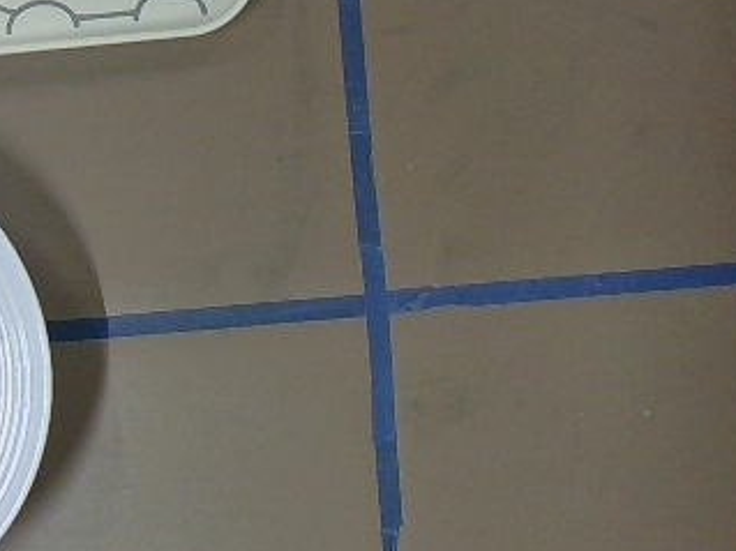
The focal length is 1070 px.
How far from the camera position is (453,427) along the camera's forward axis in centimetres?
48.0

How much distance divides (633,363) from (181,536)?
0.717 ft

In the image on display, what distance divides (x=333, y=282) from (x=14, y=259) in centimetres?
13.7

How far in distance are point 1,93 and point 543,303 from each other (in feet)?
0.846

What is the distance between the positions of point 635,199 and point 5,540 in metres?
0.322

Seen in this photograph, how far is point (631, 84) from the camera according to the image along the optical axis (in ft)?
1.559

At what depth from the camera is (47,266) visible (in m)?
0.476

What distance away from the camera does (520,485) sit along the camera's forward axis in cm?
48.1

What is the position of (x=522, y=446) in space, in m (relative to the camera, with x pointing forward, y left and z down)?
(0.481, -0.070, 0.077)

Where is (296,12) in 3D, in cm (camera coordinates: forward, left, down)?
(47.3, 3.2, -11.6)

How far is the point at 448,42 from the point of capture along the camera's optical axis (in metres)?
0.474

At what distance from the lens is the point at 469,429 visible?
0.480 meters

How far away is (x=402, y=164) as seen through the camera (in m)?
0.476

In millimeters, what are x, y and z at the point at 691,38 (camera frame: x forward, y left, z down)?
(475, -143, -106)

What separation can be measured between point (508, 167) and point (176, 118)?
0.149 metres

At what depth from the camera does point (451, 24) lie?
0.474 metres

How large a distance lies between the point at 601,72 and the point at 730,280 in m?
0.110

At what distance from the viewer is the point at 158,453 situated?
18.87 inches
